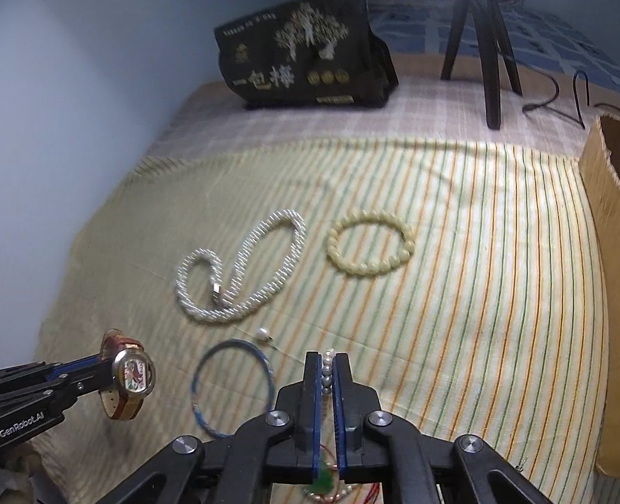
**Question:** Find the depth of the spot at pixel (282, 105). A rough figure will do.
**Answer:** 0.38 metres

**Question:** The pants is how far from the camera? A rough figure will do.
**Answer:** I can't see the pants here.

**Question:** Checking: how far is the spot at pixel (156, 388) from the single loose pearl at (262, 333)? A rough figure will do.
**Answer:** 0.11 metres

